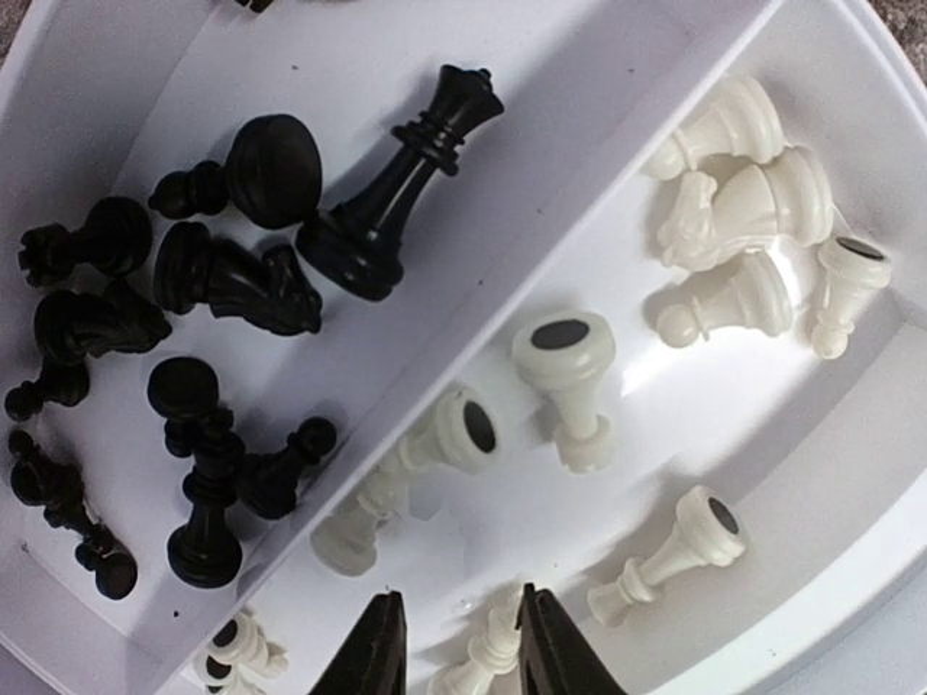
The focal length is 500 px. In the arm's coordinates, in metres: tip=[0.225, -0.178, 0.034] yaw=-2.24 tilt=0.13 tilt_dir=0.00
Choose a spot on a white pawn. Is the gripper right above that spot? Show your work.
White pawn: at (706, 536)
Spot straight below the gripper: (468, 556)
Offset right in the picture ≈ 0.049 m
Offset up in the picture ≈ 0.016 m
Picture right, in the arm's axes = (cos(yaw), sin(yaw)) = (cos(-2.24), sin(-2.24)) = (-0.620, -0.784)
Picture up, in the arm's axes = (-sin(yaw), cos(yaw)) = (0.784, -0.620)
Move = offset right × picture right + offset up × picture up = 0.049 × (-0.620, -0.784) + 0.016 × (0.784, -0.620) = (-0.018, -0.048) m
Target = tip + move = (0.225, -0.178) + (-0.018, -0.048) = (0.207, -0.226) m
Distance to move = √((-0.018)² + (-0.048)²) = 0.051 m
Lined up (within 0.02 m)? 0.051 ≥ 0.02, so no
